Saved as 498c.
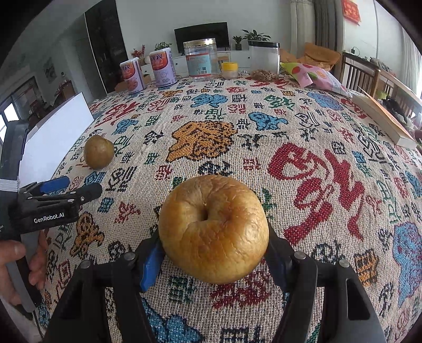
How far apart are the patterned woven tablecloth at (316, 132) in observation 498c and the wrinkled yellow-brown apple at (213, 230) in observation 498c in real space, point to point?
Close to 7.8 inches.
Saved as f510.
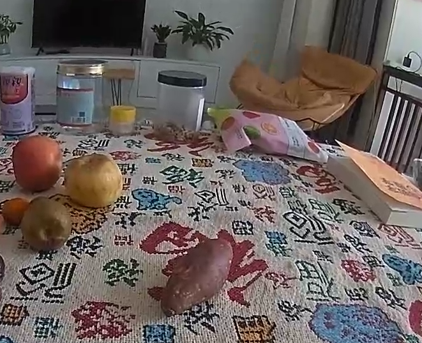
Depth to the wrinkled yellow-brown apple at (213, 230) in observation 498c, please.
2.9 inches from the camera.
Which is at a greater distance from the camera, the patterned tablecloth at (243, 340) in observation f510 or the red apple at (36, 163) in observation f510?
Probably the red apple.
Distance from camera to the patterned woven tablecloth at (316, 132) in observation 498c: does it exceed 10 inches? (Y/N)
N
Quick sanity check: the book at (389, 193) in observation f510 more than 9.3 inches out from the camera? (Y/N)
Y
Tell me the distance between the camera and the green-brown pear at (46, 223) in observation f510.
13.0 inches, roughly.
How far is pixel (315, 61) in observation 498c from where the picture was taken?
The depth is 50.9 inches.
